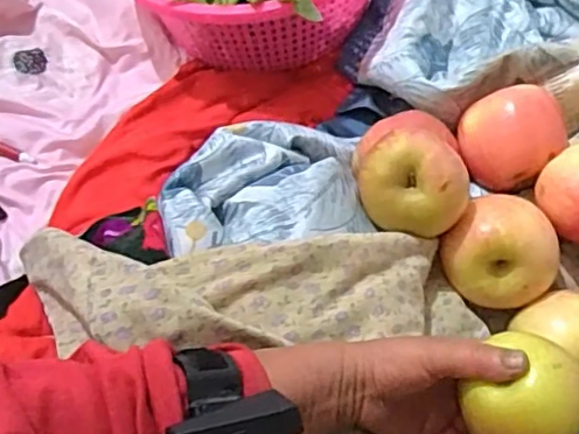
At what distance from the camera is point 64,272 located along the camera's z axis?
0.505 metres

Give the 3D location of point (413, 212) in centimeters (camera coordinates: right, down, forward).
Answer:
(9.8, -0.3, 55.1)

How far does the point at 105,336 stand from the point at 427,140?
0.286 metres

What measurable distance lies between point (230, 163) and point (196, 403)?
0.242m

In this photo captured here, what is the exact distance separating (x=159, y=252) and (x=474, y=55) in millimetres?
414

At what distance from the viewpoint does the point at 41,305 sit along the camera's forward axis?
54.8 centimetres

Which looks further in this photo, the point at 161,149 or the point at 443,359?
the point at 161,149

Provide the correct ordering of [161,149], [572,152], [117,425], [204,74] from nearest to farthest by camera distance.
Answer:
[117,425], [572,152], [161,149], [204,74]

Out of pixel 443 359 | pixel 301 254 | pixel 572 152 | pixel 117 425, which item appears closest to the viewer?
pixel 117 425

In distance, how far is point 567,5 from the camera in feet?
2.491

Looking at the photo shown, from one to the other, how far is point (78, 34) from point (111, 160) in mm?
211

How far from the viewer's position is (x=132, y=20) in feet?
2.668

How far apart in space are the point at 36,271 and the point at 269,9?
1.072 ft

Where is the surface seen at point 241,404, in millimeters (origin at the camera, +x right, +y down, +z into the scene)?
(-27, 105, 387)

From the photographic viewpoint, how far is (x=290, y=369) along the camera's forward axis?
0.435 meters

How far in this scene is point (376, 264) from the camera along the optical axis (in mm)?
531

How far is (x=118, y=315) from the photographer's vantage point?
46.2 centimetres

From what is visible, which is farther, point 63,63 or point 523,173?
point 63,63

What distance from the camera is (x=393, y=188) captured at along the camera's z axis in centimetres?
55.0

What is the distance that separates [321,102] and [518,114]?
0.218m

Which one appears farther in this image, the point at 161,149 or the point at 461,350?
the point at 161,149

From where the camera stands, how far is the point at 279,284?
493 millimetres

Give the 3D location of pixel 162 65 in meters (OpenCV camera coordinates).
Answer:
(-0.148, -0.176, 0.802)
